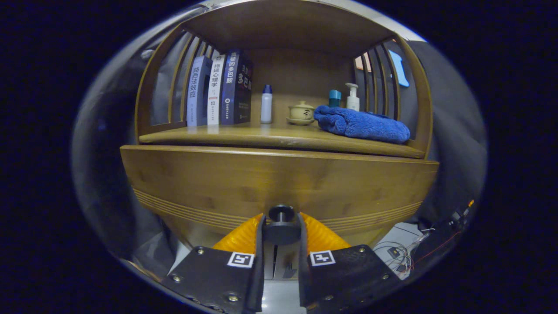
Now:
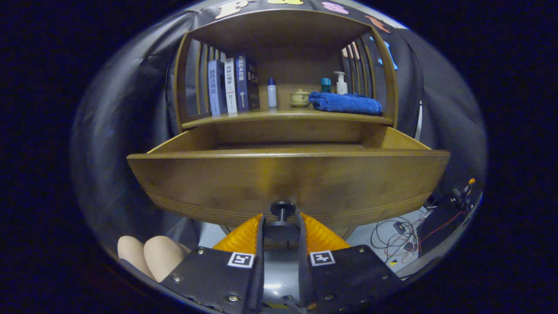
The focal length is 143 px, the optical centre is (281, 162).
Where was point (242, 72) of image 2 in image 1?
[231, 72]
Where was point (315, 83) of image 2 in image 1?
[321, 96]
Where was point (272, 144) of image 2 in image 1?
hidden
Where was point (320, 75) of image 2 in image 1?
[328, 86]
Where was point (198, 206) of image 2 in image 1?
moved
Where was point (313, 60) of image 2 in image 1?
[321, 69]
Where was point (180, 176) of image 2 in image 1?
moved
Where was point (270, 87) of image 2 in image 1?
[265, 96]
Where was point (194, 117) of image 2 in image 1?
[160, 127]
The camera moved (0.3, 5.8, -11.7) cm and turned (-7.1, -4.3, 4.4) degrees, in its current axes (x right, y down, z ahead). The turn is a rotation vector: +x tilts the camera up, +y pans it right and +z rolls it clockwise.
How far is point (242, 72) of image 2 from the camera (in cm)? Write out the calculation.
Match in image 1: (231, 72)
Lens distortion: too large to triangulate
Depth ≈ 37.0 cm
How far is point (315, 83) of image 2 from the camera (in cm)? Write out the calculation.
Match in image 1: (321, 96)
Lens distortion: too large to triangulate
Depth ≈ 51.9 cm
